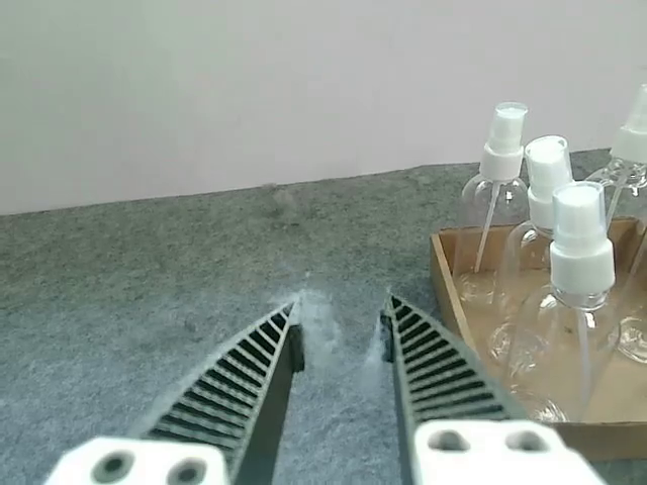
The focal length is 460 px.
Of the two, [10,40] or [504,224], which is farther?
[10,40]

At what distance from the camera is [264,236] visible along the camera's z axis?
41.5cm

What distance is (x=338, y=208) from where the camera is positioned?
0.44 m

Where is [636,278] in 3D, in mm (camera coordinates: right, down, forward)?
(226, 26, 329)

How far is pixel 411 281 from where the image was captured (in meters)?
0.35

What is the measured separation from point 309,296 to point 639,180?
0.22 meters

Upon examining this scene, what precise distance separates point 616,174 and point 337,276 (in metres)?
0.20

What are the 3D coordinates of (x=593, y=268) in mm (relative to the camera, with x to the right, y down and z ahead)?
(107, 10, 181)

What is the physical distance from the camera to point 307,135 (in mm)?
457

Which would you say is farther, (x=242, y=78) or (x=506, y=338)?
(x=242, y=78)

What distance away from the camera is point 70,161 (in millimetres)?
455

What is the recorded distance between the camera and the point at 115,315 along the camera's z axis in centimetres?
35.1

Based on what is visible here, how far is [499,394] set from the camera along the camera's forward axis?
0.287ft

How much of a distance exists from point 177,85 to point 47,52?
11.0 cm

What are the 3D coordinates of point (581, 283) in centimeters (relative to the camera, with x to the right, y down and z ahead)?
(10.5, 1.7, 18.5)

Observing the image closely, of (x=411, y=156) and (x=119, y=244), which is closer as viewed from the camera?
(x=119, y=244)

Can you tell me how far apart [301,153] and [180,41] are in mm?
148

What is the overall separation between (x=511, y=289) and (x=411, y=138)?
0.654ft

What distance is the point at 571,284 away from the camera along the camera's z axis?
188mm

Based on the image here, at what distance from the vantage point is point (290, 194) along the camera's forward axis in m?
0.47

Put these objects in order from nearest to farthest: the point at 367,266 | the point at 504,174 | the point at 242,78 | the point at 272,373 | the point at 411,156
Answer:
the point at 272,373
the point at 504,174
the point at 367,266
the point at 242,78
the point at 411,156

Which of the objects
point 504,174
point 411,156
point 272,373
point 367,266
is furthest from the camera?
point 411,156

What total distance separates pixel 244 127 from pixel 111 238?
0.16 meters
